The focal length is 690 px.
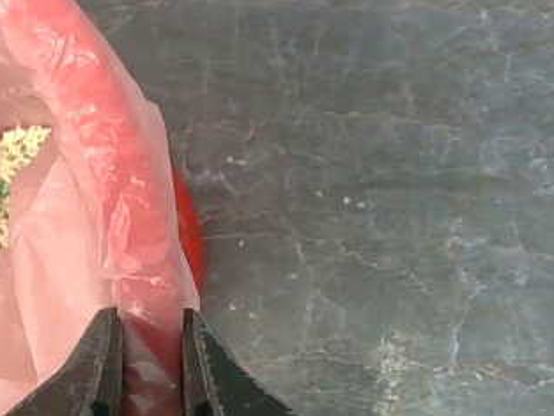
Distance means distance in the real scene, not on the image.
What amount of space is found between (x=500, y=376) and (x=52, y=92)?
10.80 inches

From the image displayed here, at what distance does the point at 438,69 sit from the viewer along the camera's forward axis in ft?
1.122

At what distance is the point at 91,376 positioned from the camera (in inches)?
3.95

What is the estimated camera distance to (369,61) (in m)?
0.345

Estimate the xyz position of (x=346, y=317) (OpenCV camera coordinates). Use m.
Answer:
(0.032, 0.054, 0.345)

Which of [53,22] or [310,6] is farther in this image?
[310,6]

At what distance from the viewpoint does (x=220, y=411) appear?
0.089 metres

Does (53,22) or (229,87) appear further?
(229,87)

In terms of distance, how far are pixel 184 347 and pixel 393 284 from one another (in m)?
0.234

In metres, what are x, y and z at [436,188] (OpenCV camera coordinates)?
(0.073, -0.009, 0.342)

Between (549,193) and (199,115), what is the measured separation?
0.549 ft

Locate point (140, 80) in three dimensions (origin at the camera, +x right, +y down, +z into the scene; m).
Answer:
(-0.071, -0.066, 0.355)

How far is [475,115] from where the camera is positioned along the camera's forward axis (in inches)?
13.40

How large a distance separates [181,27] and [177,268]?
24.9 centimetres

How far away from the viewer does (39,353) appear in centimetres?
16.4

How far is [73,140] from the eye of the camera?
12.8 cm

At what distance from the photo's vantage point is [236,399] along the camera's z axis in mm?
94

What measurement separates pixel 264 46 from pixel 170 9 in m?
0.053

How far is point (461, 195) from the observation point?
34.1cm

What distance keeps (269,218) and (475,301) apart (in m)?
0.103

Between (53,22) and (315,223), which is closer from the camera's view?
(53,22)
